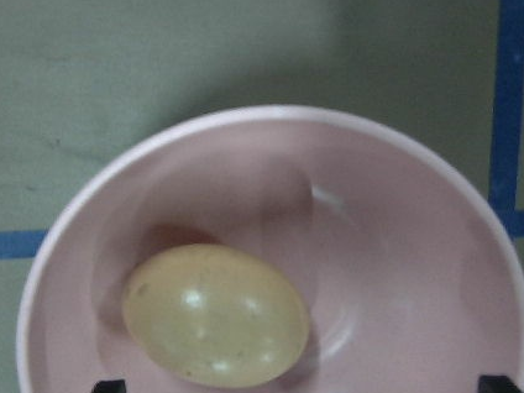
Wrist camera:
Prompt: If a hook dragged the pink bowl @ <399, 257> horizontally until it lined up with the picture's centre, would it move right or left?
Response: left

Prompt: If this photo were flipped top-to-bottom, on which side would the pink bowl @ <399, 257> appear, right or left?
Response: right

